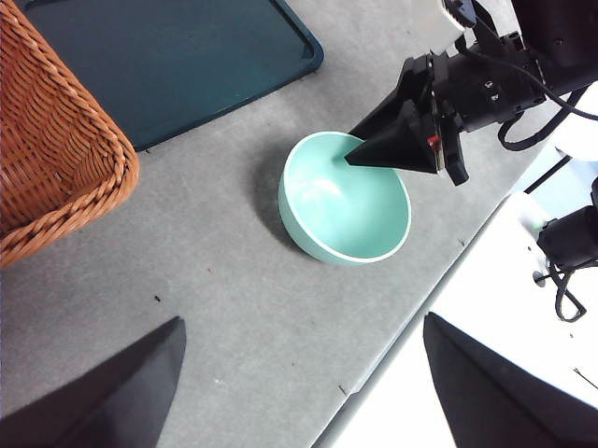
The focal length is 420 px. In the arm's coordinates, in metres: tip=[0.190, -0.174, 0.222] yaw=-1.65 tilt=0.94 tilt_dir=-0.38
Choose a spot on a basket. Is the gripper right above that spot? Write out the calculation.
Basket: pixel (47, 149)
Where the gripper would land: (196, 409)
Error right in the picture: about -0.128 m
Error up in the picture: about 0.158 m
Picture right, in the arm's axes = (cos(yaw), sin(yaw)) = (cos(-1.65), sin(-1.65)) = (-0.079, -0.997)
Picture up, in the arm's axes = (-sin(yaw), cos(yaw)) = (0.997, -0.079)
Move = error right * picture right + error up * picture up = -0.128 * (-0.079, -0.997) + 0.158 * (0.997, -0.079) = (0.168, 0.115) m
New position = tip + move = (0.190, -0.174) + (0.168, 0.115) = (0.358, -0.059) m
Length of the move = sqrt(0.168^2 + 0.115^2) = 0.204 m
Lined up (within 0.02 m)? 0.204 >= 0.02, so no
